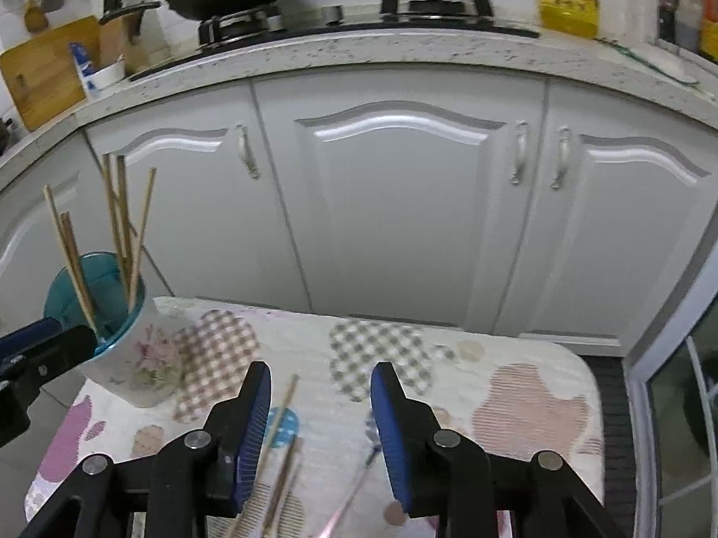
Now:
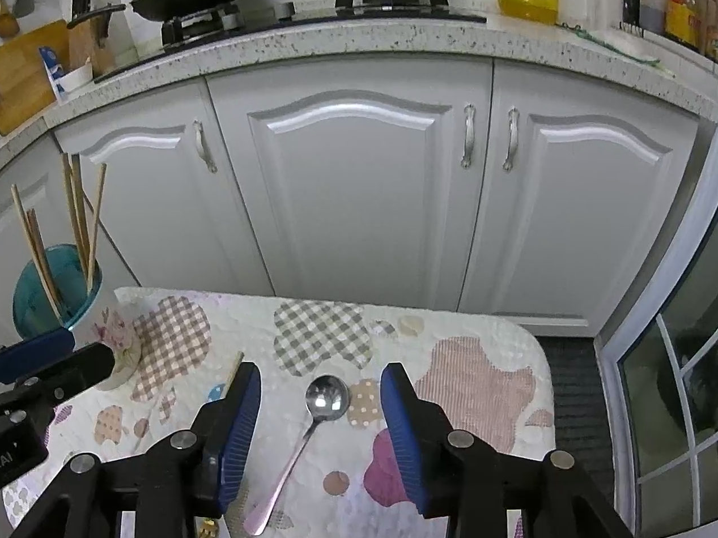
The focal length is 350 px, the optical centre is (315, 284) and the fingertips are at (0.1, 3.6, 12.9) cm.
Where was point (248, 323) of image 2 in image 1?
[301, 344]
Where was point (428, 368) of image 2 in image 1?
[487, 396]
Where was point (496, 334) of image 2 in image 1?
[553, 361]
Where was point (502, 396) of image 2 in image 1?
[558, 424]
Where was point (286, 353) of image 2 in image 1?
[343, 377]
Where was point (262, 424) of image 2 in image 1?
[317, 451]
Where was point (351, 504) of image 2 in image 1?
[411, 535]
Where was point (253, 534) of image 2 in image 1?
out of view
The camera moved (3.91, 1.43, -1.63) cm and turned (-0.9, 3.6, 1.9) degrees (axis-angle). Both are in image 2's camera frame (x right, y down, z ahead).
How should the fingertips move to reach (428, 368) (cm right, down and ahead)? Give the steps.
In image 1: (487, 396)
Lens distortion: too large to triangulate
Depth by eye ~ 31.3 cm
Right of the camera ~ 10.7 cm
Down from the camera ~ 8.0 cm
From the fingertips = (right, down, depth) - fingertips = (10.7, 8.0, 31.3) - (0.1, 3.6, 12.9) = (10.6, 4.4, 18.4) cm
Would the fingertips close on that exact spot? no
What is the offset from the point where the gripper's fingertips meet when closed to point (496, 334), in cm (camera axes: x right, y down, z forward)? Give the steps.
In image 1: (553, 361)
Lens distortion: too large to triangulate
Depth by eye ~ 32.2 cm
Right of the camera ~ 18.6 cm
Down from the camera ~ 5.1 cm
From the fingertips = (right, down, depth) - fingertips = (18.6, 5.1, 32.2) - (0.1, 3.6, 12.9) = (18.5, 1.5, 19.3) cm
Would the fingertips close on that exact spot? no
